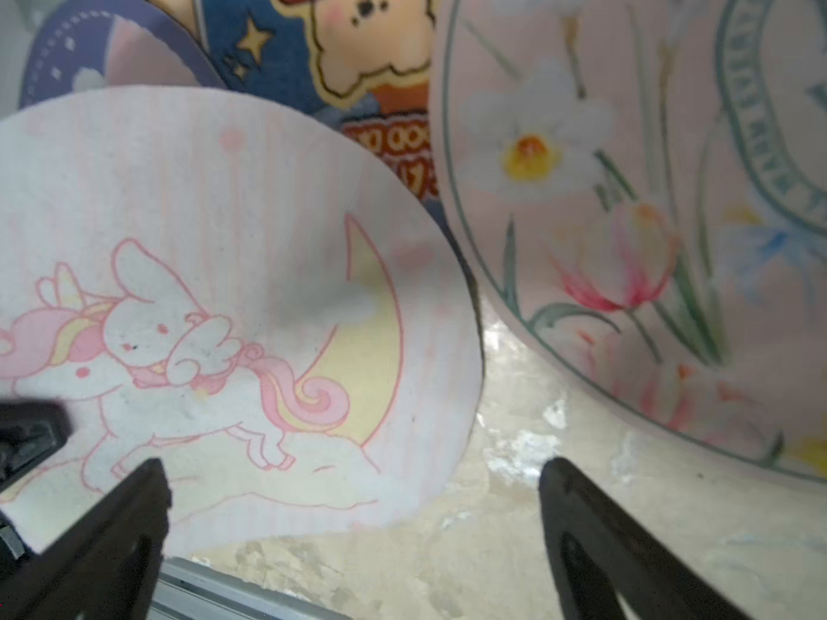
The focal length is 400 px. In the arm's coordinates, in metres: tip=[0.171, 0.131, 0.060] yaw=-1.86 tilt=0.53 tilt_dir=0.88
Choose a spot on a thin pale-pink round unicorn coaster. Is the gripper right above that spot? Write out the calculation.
Thin pale-pink round unicorn coaster: at (192, 307)
Spot straight below the gripper: (424, 386)
Gap right in the image ≈ -0.067 m
Gap up in the image ≈ 0.026 m
Image right, in the arm's axes = (cos(yaw), sin(yaw)) = (cos(-1.86), sin(-1.86)) = (-0.285, -0.958)
Image up, in the arm's axes = (-sin(yaw), cos(yaw)) = (0.958, -0.285)
Move = gap right × image right + gap up × image up = -0.067 × (-0.285, -0.958) + 0.026 × (0.958, -0.285) = (0.044, 0.057) m
Target = tip + move = (0.171, 0.131) + (0.044, 0.057) = (0.215, 0.188) m
Length of the move = √(0.044² + 0.057²) = 0.072 m
Lined up (within 0.02 m)? 0.072 ≥ 0.02, so no
